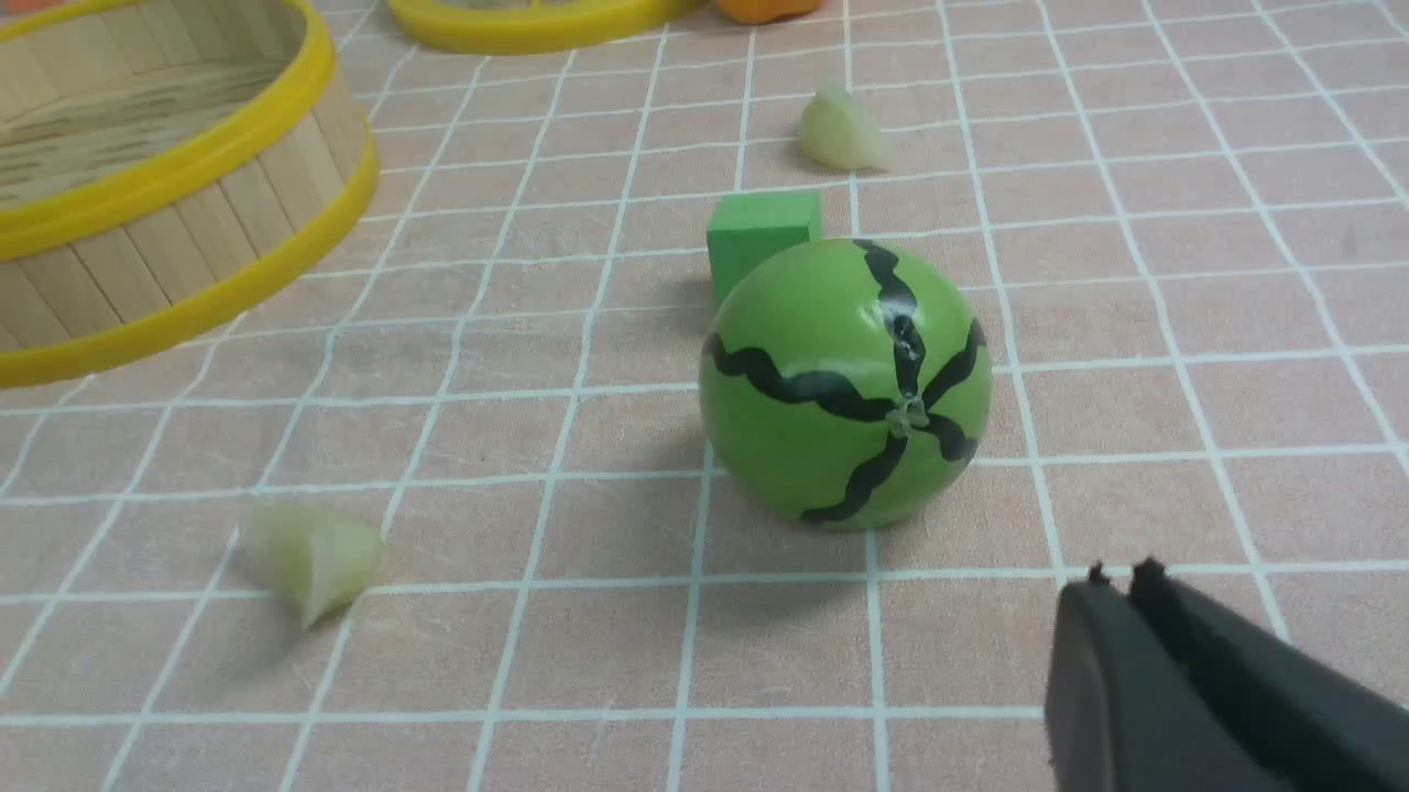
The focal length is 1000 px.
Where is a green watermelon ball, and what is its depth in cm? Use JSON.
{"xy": [843, 359], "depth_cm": 23.3}
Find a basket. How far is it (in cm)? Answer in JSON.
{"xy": [188, 152], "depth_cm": 36.8}
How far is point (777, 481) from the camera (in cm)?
25.3
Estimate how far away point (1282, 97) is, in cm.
41.9
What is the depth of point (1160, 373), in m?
0.31
